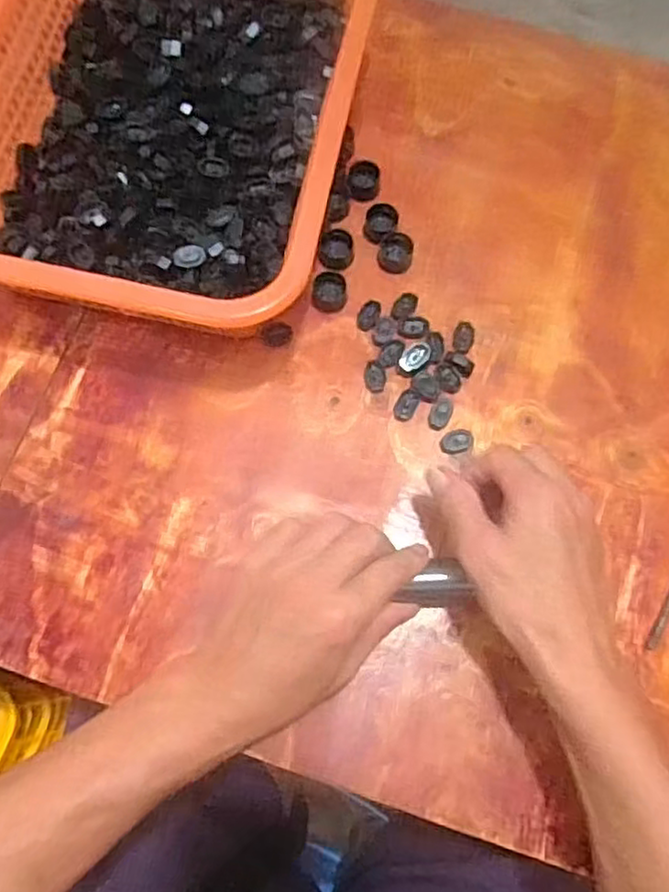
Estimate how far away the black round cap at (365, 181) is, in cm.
50.9
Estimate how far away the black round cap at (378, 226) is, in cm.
49.4
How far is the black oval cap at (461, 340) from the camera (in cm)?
47.7
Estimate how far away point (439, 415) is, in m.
0.455
